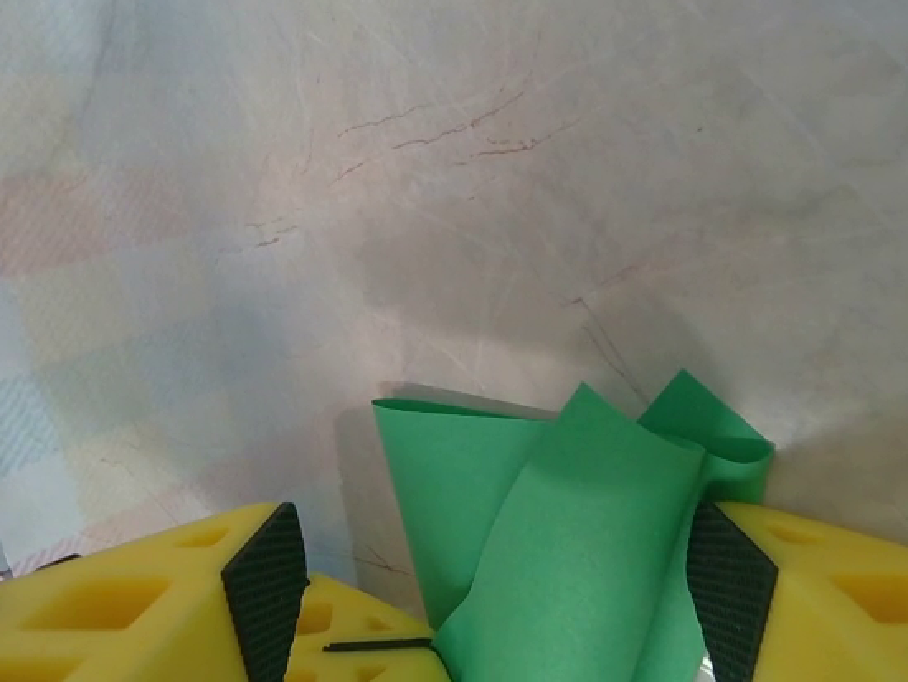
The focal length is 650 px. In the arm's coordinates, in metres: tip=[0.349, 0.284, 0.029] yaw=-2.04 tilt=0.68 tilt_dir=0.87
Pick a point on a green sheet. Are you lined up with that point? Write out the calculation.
Green sheet: at (548, 527)
Spot straight below the gripper: (538, 500)
Error right in the image ~ 0.002 m
Error up in the image ~ -0.004 m
Image right, in the arm's axes = (cos(yaw), sin(yaw)) = (cos(-2.04), sin(-2.04)) = (-0.452, -0.892)
Image up, in the arm's axes = (-sin(yaw), cos(yaw)) = (0.892, -0.452)
Move = error right * image right + error up * image up = 0.002 * (-0.452, -0.892) + (-0.004) * (0.892, -0.452) = (-0.004, 0.000) m
Goal = tip + move = (0.349, 0.284) + (-0.004, 0.000) = (0.345, 0.284) m
Length of the move = sqrt((-0.004)**2 + 0.000**2) = 0.004 m
Lined up (within 0.02 m)? 0.004 < 0.02, so yes
